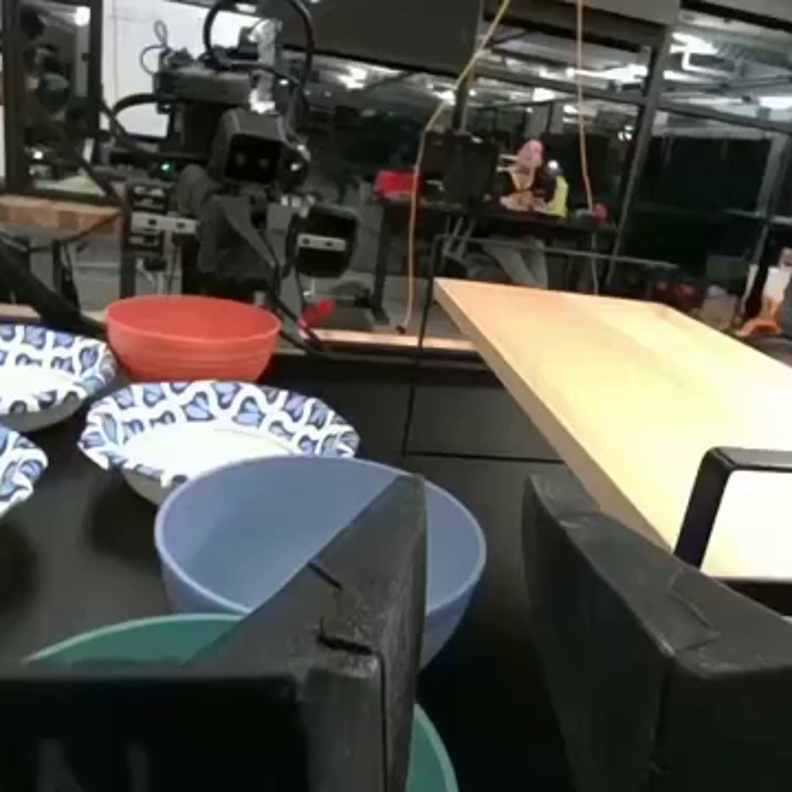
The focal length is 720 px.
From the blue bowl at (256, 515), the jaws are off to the right as seen in the photo.
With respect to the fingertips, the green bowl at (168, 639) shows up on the left side of the frame.
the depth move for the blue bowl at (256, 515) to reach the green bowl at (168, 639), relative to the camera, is closer
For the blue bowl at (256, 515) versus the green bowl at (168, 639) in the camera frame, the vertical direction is up.
